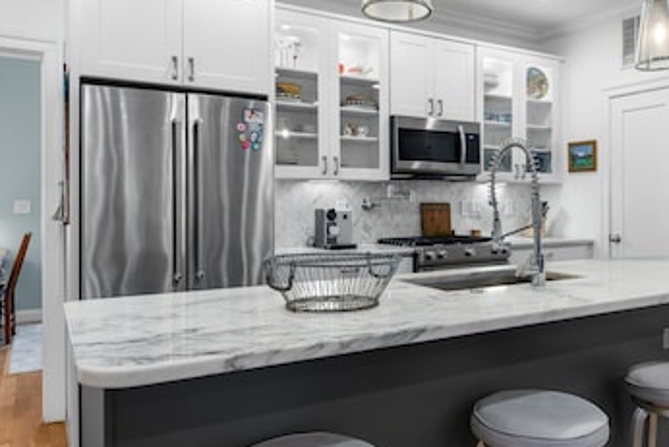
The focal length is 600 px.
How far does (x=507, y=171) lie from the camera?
16.4 feet

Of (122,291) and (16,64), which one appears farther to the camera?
(16,64)

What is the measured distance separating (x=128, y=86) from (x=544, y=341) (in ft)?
8.35

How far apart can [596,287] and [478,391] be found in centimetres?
63

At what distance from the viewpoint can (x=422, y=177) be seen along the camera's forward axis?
4.52 metres

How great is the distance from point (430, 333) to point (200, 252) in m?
2.09

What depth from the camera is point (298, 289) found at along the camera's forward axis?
1.80m

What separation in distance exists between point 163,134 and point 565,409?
246 centimetres

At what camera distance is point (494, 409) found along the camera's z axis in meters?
1.63

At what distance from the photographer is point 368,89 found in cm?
450

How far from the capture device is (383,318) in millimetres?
1584

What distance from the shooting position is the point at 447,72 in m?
4.58

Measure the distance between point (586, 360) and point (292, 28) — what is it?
299 centimetres

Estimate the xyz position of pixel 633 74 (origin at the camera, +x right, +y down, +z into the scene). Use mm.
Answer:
(2360, -1177, 4423)

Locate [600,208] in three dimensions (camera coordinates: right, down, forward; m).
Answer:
(2.27, -0.13, 4.82)

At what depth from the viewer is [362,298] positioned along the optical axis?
178 cm

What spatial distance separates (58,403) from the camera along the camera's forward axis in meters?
3.75

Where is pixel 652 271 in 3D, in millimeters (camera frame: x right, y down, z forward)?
(1384, 211, 2428)

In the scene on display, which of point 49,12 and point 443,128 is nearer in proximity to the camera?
point 49,12

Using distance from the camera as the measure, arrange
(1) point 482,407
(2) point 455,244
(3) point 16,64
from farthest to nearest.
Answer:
(3) point 16,64 > (2) point 455,244 > (1) point 482,407

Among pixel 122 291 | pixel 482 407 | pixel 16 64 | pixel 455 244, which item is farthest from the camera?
pixel 16 64

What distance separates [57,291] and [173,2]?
175 centimetres

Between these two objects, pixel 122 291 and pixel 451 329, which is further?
pixel 122 291
